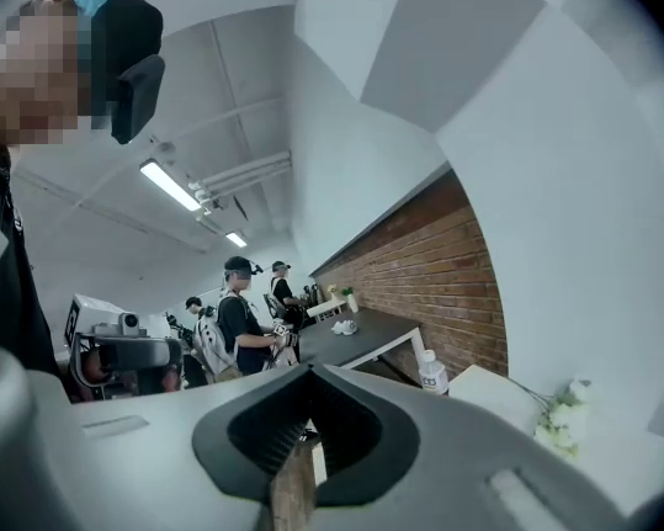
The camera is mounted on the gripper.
**Question:** What's the z-distance of the dark table at (365, 330) from the camera?
**Answer:** 1239 mm

**Question:** Measure how far the dark table at (365, 330) and the surface at (197, 134) are from each other.
**Answer:** 2373 mm

**Question:** Please verify whether the lens is less than 300 mm from the surface at (472, 227). Return a boolean.
**Answer:** false

**Question:** Can you tell how far the surface at (187, 128) is from the camera?
**Answer:** 1158 mm

**Question:** Compute the depth of the surface at (360, 351) in camera coordinates.
**Answer:** 992 mm

**Question:** Estimate how far the surface at (465, 136) lies from the surface at (327, 104) in the physical scene.
**Answer:** 732 mm

